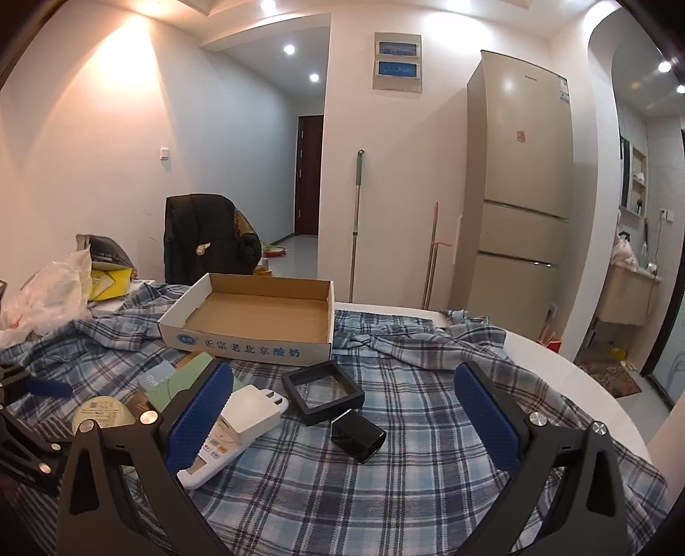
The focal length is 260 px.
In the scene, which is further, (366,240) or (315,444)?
(366,240)

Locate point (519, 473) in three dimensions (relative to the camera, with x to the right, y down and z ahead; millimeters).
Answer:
(44, 47, 41)

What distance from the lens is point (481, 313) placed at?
4.010 ft

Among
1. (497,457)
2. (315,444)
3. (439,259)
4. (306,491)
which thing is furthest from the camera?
(439,259)

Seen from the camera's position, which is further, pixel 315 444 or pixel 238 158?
pixel 238 158

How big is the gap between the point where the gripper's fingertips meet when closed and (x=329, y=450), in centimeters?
13.7

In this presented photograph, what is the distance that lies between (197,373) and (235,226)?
4.516ft

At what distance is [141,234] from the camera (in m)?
1.511

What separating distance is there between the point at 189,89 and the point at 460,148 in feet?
7.362

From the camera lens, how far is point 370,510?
0.147 metres

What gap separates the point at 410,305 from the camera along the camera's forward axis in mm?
1789

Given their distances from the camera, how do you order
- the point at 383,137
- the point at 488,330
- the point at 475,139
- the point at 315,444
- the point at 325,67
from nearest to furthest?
the point at 315,444 < the point at 488,330 < the point at 475,139 < the point at 383,137 < the point at 325,67

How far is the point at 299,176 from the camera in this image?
4228 mm

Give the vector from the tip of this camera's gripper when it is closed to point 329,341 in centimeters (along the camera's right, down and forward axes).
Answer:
(-1.5, 2.9, 17.5)

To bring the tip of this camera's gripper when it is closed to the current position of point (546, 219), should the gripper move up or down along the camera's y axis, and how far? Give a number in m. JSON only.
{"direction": "up", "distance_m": 0.357}

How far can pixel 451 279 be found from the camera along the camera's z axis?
5.458 feet

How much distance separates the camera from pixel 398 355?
1.116 ft

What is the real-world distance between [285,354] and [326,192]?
5.016ft

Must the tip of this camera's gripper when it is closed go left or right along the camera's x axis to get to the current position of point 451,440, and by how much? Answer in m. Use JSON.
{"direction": "right", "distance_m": 0.107}

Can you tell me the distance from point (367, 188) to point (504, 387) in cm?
154.3

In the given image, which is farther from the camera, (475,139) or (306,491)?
(475,139)

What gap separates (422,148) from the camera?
143.0 centimetres

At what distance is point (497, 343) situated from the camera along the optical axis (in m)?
0.329

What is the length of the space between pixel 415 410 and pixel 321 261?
1617mm

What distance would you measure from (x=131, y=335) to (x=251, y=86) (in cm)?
334.5

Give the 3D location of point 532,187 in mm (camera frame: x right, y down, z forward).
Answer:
(900, -464, 935)

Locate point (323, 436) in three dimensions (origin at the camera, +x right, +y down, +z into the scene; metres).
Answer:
(-0.017, 0.143, 0.219)
